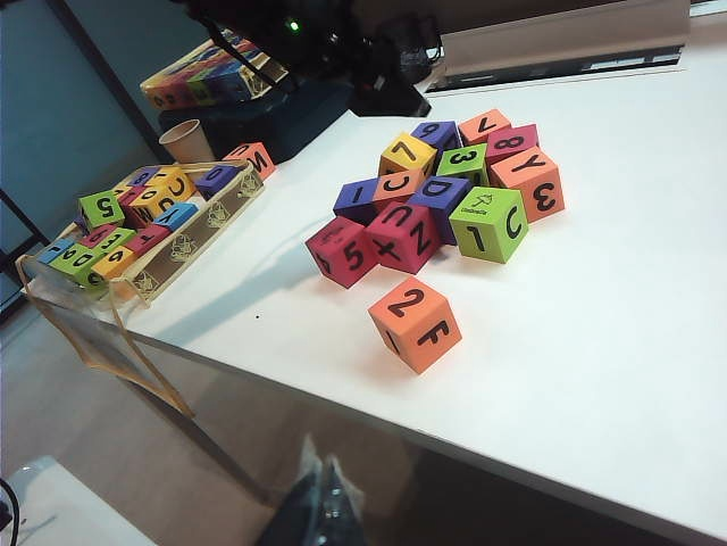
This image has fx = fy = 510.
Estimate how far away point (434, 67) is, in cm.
93.4
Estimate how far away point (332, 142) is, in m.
0.856
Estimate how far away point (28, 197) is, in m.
2.502
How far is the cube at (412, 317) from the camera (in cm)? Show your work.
Real size ≈ 6.9 cm
Endpoints: (390, 292), (443, 354)
Size in the image = √((443 − 390)² + (354 − 292)²) = 82 px
Depth = focal length × real size ÷ size in the image = 510 × 6.9 ÷ 82 = 42.9 cm
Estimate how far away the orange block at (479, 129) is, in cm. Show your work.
Real size ≈ 5.3 cm
Endpoints: (464, 137), (506, 117)
Size in the image = √((506 − 464)² + (137 − 117)²) = 47 px
Depth = focal length × real size ÷ size in the image = 510 × 5.3 ÷ 47 = 57.5 cm
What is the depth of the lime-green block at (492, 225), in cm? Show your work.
Real size ≈ 7.5 cm
Endpoints: (452, 225), (527, 225)
Size in the image = 527 − 452 = 75 px
Depth = focal length × real size ÷ size in the image = 510 × 7.5 ÷ 75 = 51.0 cm
